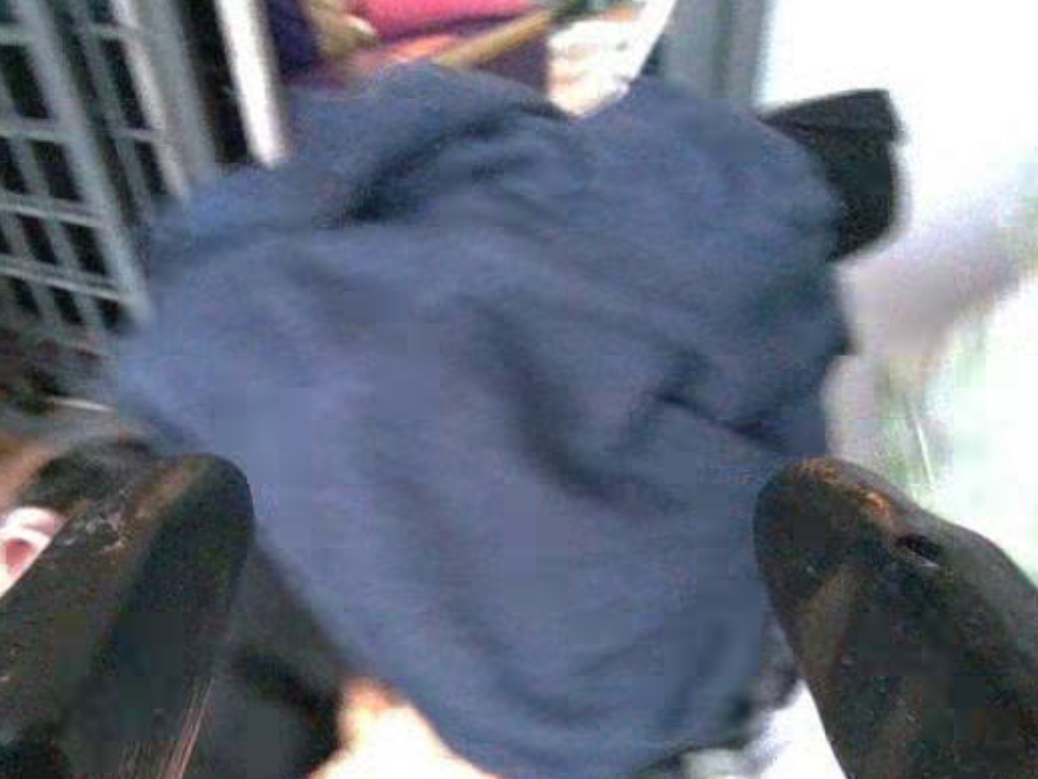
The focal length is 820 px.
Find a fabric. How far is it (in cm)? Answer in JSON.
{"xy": [504, 350], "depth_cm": 20.3}
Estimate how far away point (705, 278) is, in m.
0.202
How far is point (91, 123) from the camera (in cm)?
108.5
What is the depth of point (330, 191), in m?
0.236
